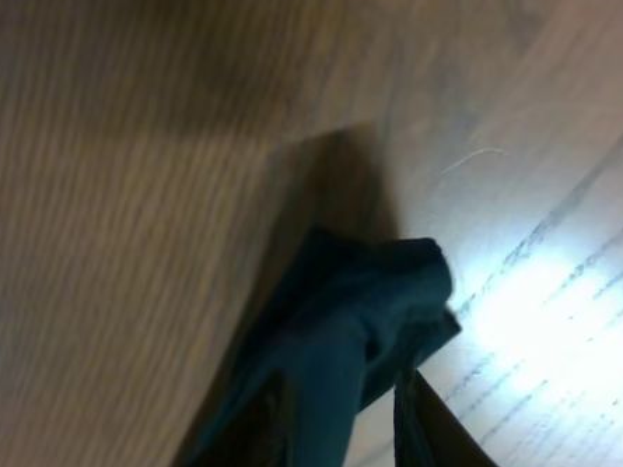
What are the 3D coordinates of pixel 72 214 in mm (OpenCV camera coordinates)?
(-94, -7, 185)

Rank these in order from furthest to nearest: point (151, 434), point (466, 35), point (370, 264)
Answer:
point (151, 434), point (370, 264), point (466, 35)

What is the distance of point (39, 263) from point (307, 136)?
0.406 feet

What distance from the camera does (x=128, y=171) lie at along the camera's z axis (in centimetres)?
17.7

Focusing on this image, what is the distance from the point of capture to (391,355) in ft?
0.600

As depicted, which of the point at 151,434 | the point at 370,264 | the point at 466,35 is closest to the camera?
the point at 466,35

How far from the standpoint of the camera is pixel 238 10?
0.153 metres

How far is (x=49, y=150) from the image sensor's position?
178 mm

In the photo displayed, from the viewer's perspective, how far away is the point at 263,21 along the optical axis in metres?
0.153

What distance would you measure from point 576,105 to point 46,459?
0.281 metres

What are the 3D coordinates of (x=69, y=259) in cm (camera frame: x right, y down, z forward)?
(-9.8, 1.1, 19.2)

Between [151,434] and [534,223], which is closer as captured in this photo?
[534,223]

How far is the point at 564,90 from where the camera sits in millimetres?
147

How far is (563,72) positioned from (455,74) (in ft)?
0.117

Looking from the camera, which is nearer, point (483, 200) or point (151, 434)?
point (483, 200)

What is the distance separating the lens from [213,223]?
179 millimetres

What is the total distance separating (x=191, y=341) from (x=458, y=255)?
0.117m

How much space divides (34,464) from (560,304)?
25.7 centimetres

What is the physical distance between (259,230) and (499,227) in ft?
0.298

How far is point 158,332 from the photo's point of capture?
198 millimetres

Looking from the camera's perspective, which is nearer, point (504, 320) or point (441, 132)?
point (441, 132)

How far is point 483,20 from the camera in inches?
5.67

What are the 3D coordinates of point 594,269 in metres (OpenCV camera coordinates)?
(0.109, 0.014, 0.166)
